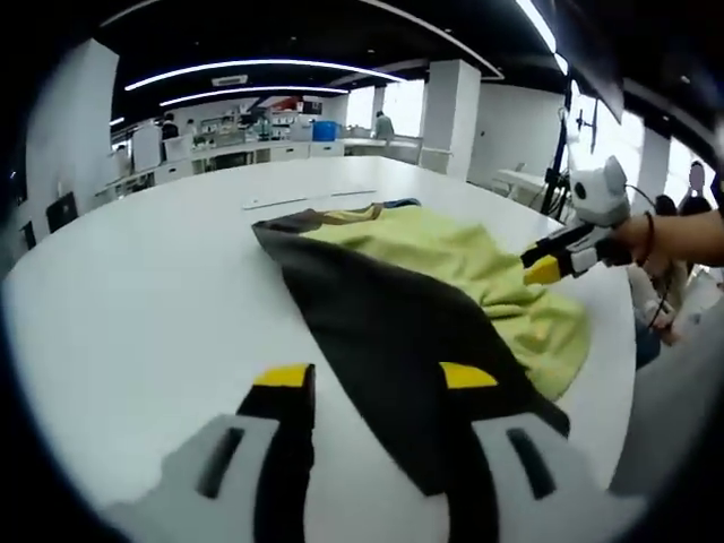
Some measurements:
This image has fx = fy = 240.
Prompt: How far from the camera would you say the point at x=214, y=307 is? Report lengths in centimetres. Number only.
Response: 17.2

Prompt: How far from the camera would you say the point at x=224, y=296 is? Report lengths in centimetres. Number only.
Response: 18.5

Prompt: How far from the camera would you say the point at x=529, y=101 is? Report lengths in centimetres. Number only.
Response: 291.3

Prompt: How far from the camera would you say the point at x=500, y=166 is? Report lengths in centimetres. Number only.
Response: 390.4

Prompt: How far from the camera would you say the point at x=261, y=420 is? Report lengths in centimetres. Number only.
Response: 6.6

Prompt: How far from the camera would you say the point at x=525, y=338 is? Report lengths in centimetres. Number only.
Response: 15.7

